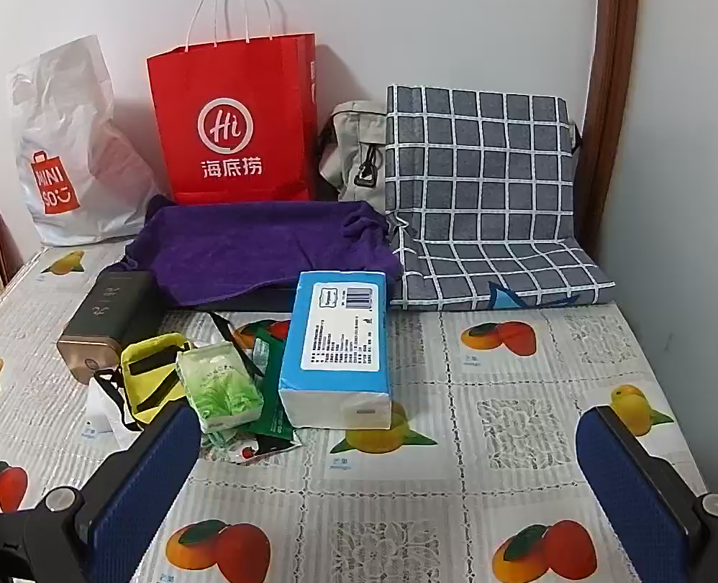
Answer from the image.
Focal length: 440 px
Operator: From the camera, how far is the spot at (x=142, y=208), in centimetres? A rough figure will do. Just the number.
Robot: 64
Operator: What's the depth to the spot at (x=586, y=92), in centimetres? A rough figure will do. Just the number.
Robot: 65
Operator: How far back from the lens is the spot at (x=706, y=248), in centimetres? A rough figure will do. Just the number.
Robot: 45
Operator: camera distance: the spot at (x=657, y=9) less than the spot at (x=244, y=561)? (yes/no)
Robot: No.
Operator: 99cm: is the spot at (x=357, y=14) farther than that from the camera? (yes/no)
Robot: No.
Operator: distance the spot at (x=586, y=92) and the spot at (x=657, y=9)
In centimetres, please. A rough figure will do. Just the number.
Robot: 22
